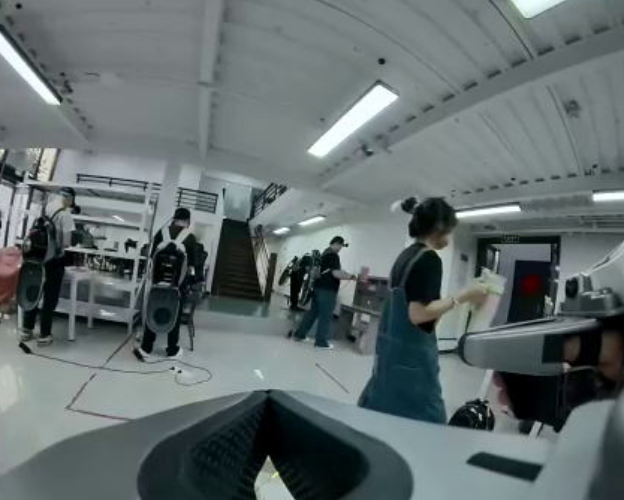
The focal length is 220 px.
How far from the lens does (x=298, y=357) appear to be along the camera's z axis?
2820 mm

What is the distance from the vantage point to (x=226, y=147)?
130.15 inches

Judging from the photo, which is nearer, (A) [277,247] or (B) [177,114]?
(B) [177,114]

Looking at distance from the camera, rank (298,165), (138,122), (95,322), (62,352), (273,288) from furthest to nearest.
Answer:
(273,288) → (298,165) → (138,122) → (95,322) → (62,352)

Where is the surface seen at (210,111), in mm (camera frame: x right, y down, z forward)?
(-1060, -1601, 2204)

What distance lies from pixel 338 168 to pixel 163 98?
8.497 ft

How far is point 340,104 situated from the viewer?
7.376 ft

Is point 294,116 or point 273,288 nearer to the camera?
point 294,116

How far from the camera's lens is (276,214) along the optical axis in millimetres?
5229

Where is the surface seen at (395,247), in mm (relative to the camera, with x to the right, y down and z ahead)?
(1430, -56, 3873)

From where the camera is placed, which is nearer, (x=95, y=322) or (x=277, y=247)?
(x=95, y=322)

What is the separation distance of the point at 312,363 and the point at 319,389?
26.59 inches

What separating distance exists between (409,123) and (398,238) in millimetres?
1984

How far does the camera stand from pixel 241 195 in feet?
17.92

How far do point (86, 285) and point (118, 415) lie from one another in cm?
265.5

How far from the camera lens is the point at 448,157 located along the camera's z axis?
9.288ft

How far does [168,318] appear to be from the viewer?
1780 mm

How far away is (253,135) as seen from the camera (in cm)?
296.9

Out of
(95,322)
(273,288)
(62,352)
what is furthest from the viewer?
(273,288)

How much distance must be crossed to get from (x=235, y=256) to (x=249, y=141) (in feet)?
8.61

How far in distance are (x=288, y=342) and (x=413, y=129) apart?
10.801 ft

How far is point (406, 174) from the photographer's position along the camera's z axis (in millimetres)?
3481

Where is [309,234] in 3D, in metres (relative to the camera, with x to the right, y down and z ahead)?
(-0.069, -0.396, 5.682)
